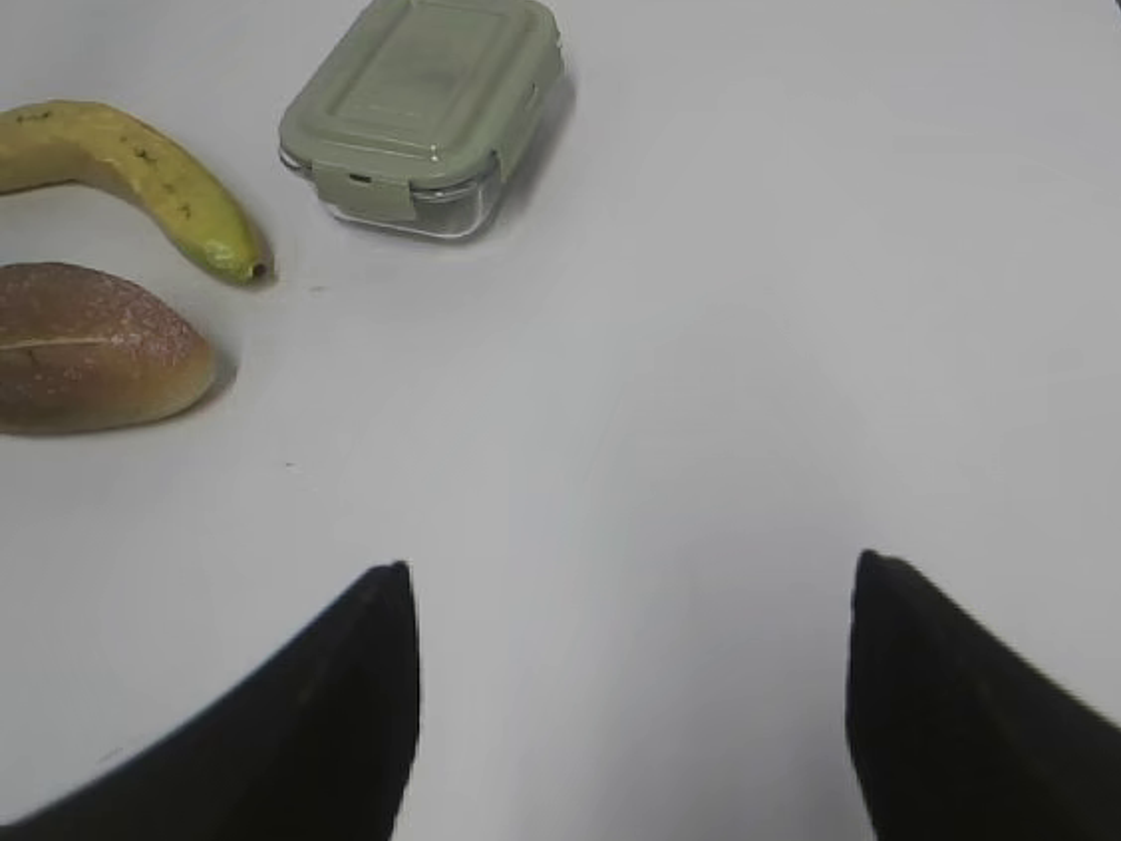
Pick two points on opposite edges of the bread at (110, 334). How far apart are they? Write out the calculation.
Real size ≈ 6.2 cm
Edges: (110, 275), (110, 430)
Size in the image = 430 - 275 = 155 px
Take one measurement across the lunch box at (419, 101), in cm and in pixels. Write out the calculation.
Real size ≈ 10.4 cm
Edges: (328, 56), (526, 154)
Size in the image = sqrt((526 - 328)^2 + (154 - 56)^2) = 221 px
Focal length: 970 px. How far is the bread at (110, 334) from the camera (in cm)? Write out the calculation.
Depth = focal length * real size / size in the image = 970 * 6.2 / 155 = 38.8 cm
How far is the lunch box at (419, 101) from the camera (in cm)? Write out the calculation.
Depth = focal length * real size / size in the image = 970 * 10.4 / 221 = 45.6 cm
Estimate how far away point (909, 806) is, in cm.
10.1
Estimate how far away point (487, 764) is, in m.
0.335
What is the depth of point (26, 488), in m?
0.399
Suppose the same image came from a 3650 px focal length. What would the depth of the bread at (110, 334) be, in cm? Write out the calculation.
Depth = focal length * real size / size in the image = 3650 * 6.2 / 155 = 146.0 cm
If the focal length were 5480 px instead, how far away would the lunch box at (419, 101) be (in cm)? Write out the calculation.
Depth = focal length * real size / size in the image = 5480 * 10.4 / 221 = 257.9 cm
